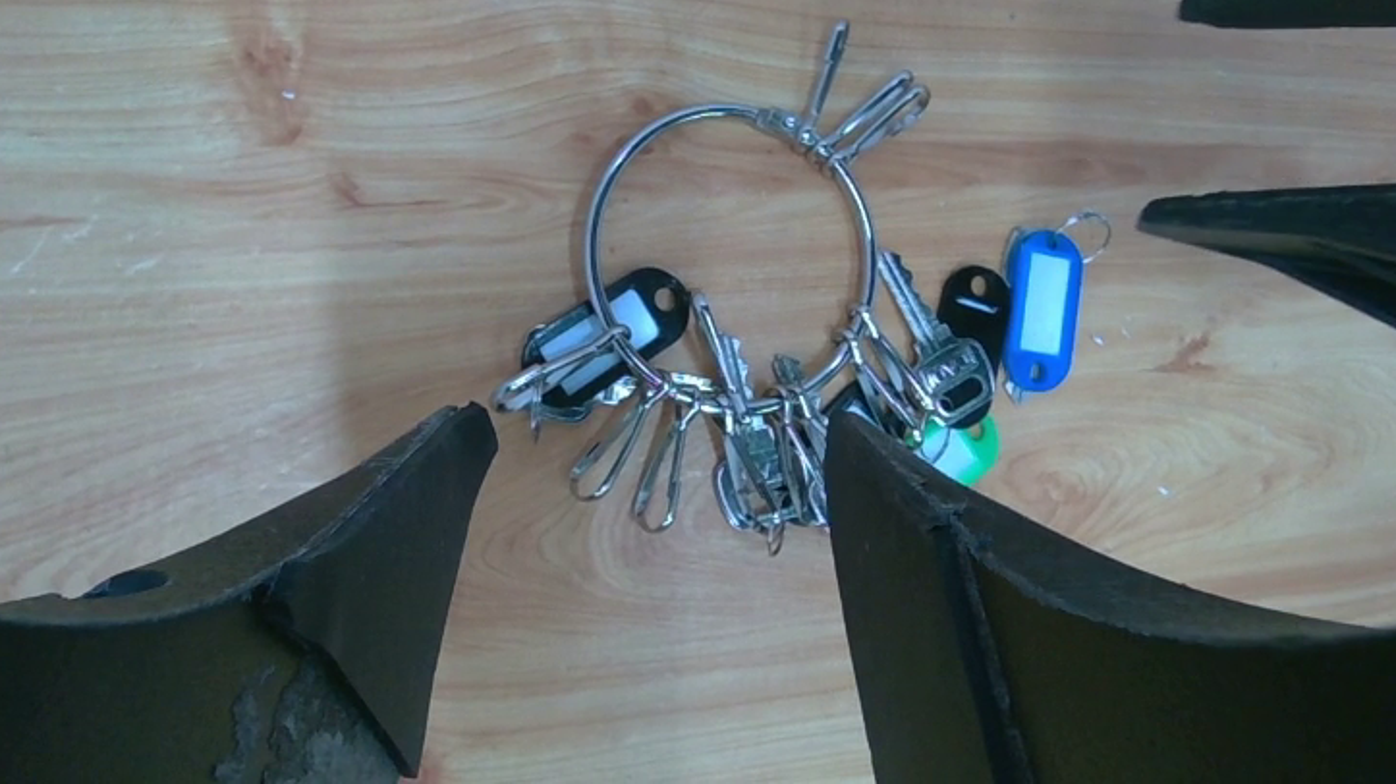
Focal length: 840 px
Would the blue tag seen at (1045, 261) make it through a 0.9 cm-wide passage? -> No
What is the longest dimension of the blue tag seen at (1045, 261)? Report lengths in cm. No need to be exact. -> 5
depth of the green tag seen at (960, 450)
Report lengths in cm. No need to be exact. -> 24
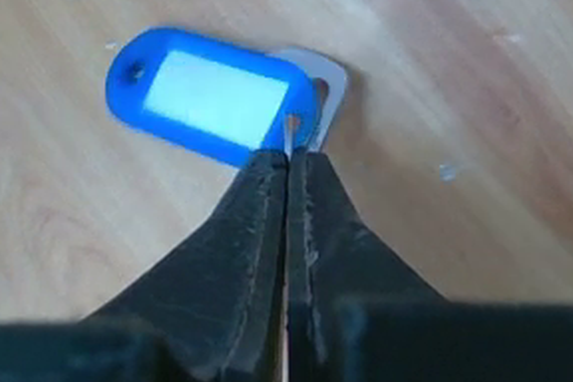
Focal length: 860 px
Would the blue plastic tag make it through a 0.94 cm-wide passage? -> No
depth of the blue plastic tag
Report lengths in cm. No need to be exact. -> 17
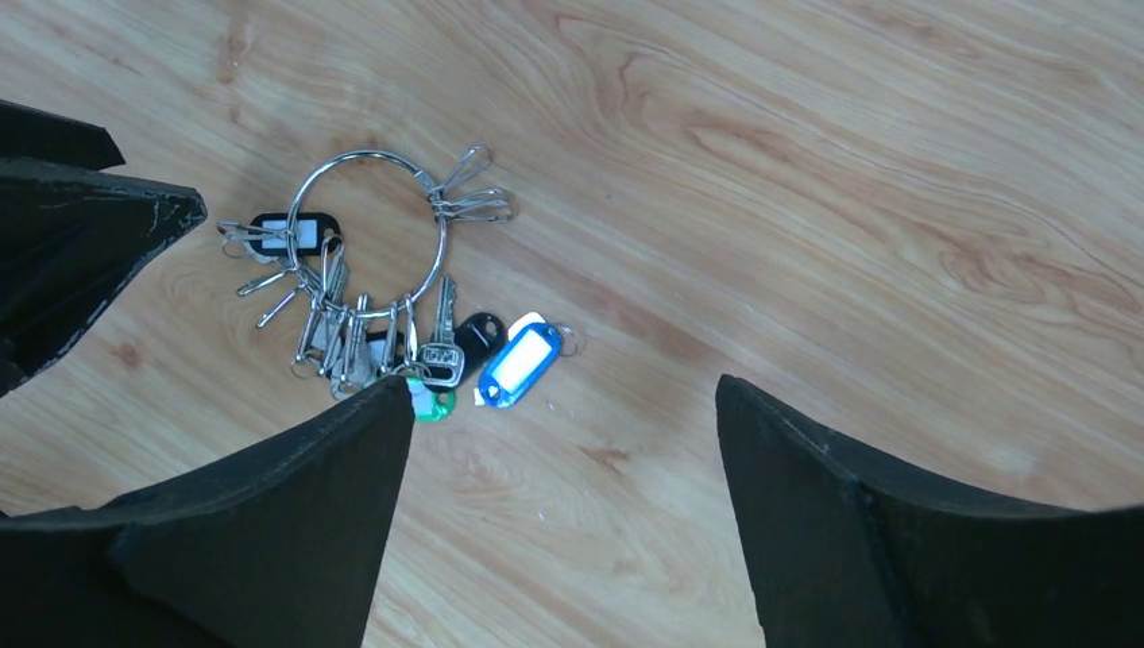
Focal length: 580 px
depth of the toothed silvery key seen at (439, 354)
Report lengths in cm. No need to be exact. -> 28
